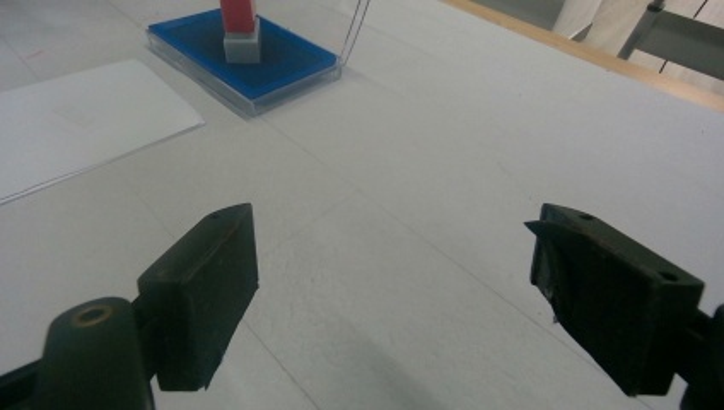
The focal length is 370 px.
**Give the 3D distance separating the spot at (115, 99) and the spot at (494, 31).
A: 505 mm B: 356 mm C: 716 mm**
B

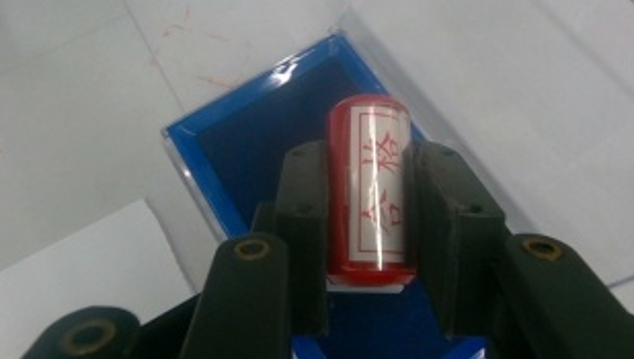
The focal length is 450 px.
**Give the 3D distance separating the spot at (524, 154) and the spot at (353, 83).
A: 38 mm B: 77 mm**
B

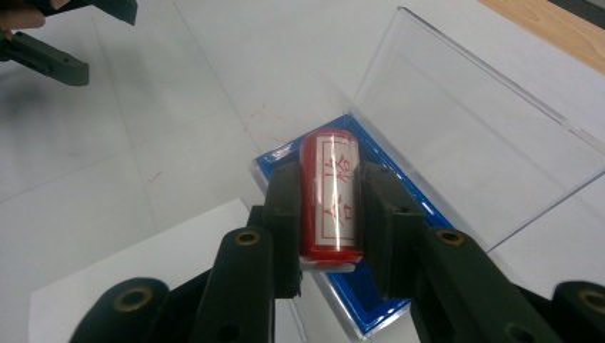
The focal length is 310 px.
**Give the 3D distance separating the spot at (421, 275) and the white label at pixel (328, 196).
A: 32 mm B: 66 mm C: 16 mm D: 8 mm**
A

